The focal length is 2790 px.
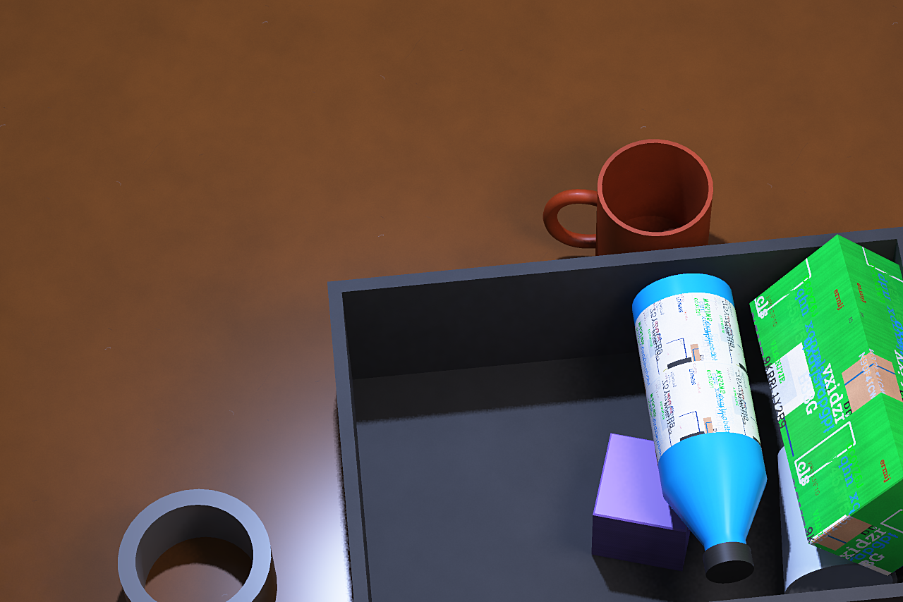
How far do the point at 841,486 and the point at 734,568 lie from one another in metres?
0.083

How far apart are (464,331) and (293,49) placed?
30.5 cm

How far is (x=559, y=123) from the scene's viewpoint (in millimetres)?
2010

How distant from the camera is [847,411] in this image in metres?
1.718

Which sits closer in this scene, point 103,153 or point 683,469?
point 683,469

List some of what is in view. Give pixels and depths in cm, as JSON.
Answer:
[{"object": "block", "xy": [635, 509], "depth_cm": 178.0}]

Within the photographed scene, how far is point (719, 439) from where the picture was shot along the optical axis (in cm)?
172.8

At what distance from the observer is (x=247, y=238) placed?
196.7 centimetres

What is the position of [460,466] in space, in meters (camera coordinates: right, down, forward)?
(0.006, 0.111, 1.867)

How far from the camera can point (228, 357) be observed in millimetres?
1918

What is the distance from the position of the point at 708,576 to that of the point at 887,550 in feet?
0.367

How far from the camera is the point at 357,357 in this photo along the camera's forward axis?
1877mm

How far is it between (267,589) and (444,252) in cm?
29.7

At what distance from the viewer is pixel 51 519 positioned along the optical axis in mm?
1859

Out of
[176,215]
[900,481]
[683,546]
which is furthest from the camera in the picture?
[176,215]

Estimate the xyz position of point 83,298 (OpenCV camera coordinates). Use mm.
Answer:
(-257, -2, 1946)

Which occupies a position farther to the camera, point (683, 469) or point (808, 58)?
point (808, 58)

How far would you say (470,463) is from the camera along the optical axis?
1.868 meters
